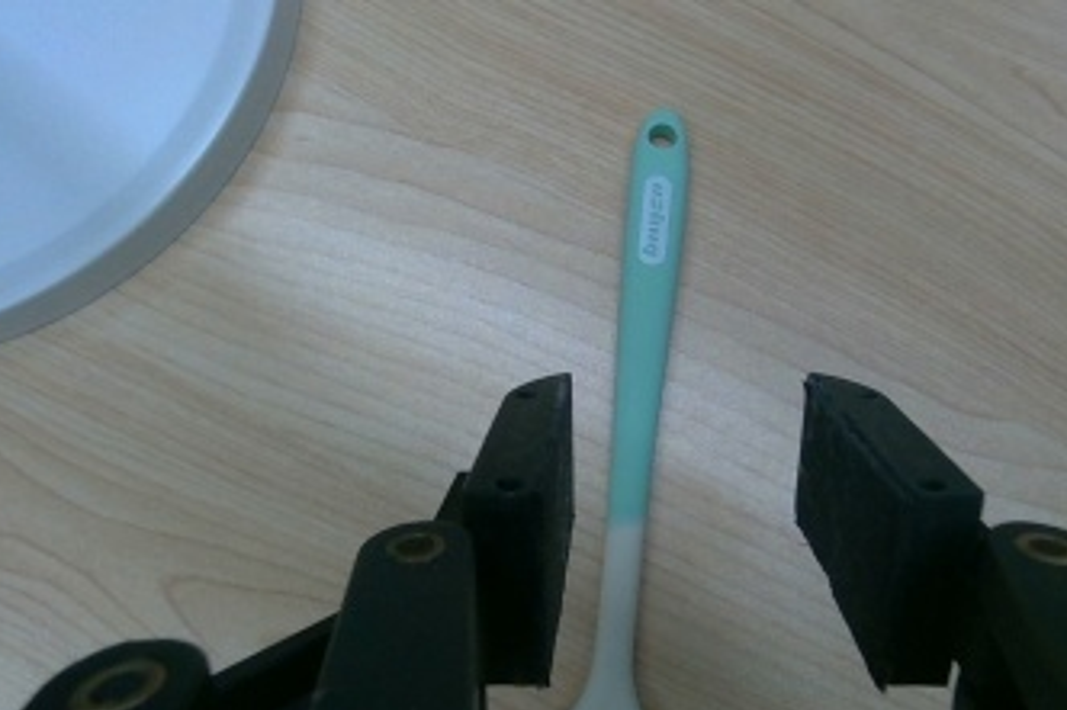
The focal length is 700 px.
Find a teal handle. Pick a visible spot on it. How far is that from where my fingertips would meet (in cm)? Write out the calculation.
Where the fingertips would meet: pixel (683, 425), depth ≈ 11.2 cm
Teal handle: pixel (657, 207), depth ≈ 18.1 cm
Ahead = object depth - fingertip depth = 18.1 - 11.2 = 6.9 cm
Right of the fingertips ≈ -0.1 cm
Down from the fingertips ≈ -5.3 cm
Straight-line distance = √(ahead² + right² + down²) = √(6.9² + (-0.1)² + (-5.3)²) = 8.7 cm
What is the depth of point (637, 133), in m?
0.191
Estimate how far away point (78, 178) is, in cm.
17.7
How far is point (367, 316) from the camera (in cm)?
18.1
